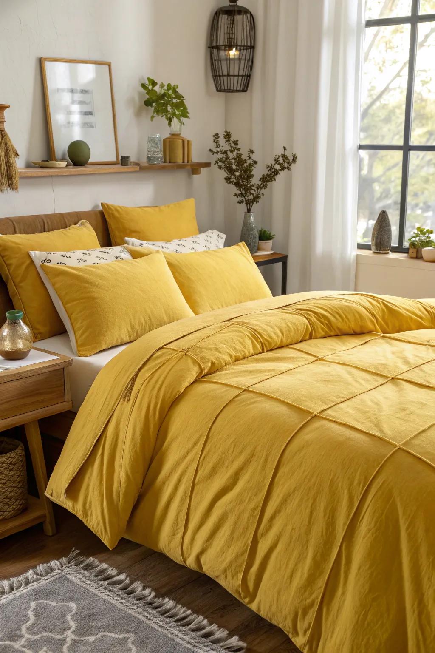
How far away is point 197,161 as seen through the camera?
4262mm

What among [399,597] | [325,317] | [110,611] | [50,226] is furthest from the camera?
[50,226]

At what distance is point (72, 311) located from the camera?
2.71 metres

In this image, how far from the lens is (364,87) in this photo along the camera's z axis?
4.31 m

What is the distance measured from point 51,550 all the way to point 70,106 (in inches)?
82.9

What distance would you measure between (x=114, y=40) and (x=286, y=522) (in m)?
2.77

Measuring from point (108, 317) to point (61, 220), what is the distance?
0.77 m

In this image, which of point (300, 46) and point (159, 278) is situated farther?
point (300, 46)

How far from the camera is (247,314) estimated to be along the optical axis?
2557mm

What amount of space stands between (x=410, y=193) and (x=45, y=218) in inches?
89.6

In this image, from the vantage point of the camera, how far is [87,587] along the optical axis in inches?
86.3

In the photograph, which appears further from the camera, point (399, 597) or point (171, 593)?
point (171, 593)

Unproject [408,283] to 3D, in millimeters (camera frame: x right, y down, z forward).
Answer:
(1109, -250, 4047)

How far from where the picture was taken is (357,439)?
1.79m

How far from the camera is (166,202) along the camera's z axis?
4.06m

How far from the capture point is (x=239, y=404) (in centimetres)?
205

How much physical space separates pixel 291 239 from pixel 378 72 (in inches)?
44.8

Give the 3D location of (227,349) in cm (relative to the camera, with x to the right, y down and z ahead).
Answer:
(3, 7, 230)

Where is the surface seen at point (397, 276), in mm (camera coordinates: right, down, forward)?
(1057, -293, 4086)

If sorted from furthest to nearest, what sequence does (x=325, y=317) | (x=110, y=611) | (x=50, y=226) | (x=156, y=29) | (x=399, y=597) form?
(x=156, y=29) > (x=50, y=226) > (x=325, y=317) > (x=110, y=611) > (x=399, y=597)

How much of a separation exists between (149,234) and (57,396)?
1.26 m

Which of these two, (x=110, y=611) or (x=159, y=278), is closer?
(x=110, y=611)

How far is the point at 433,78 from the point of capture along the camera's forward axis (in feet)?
13.3
